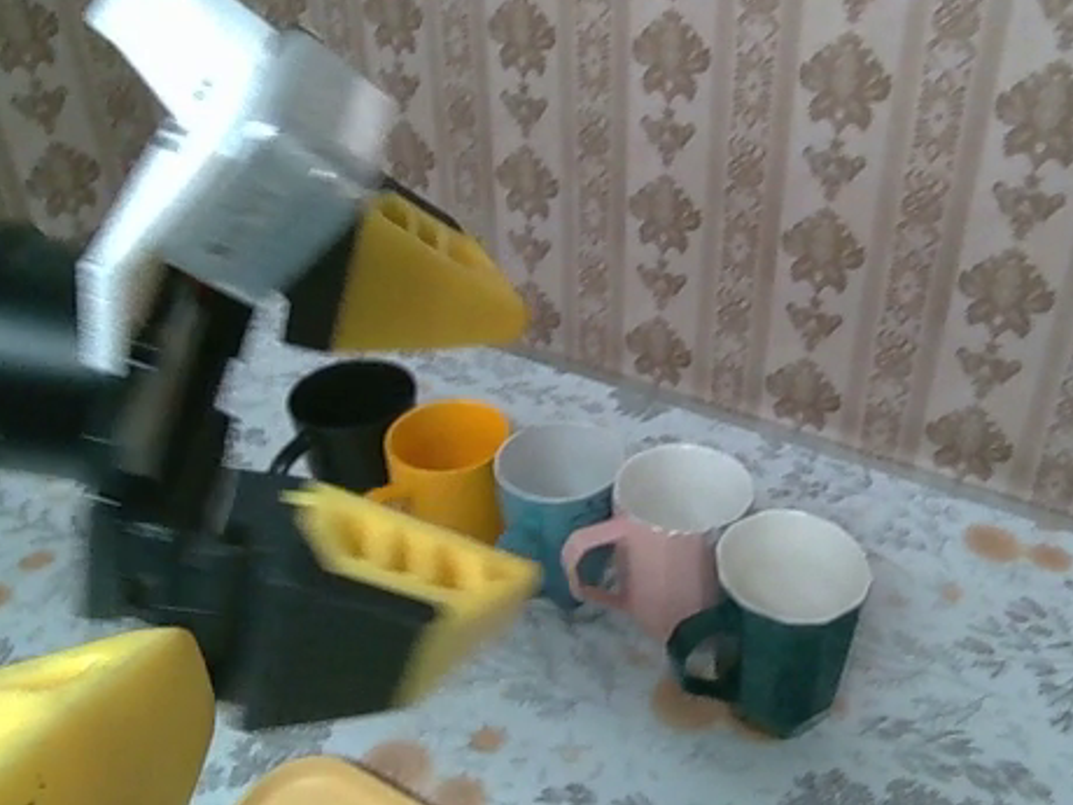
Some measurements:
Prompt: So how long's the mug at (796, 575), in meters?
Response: 0.114m.

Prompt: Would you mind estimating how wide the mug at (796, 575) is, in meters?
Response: 0.076m.

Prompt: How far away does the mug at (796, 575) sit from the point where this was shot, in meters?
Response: 0.520m.

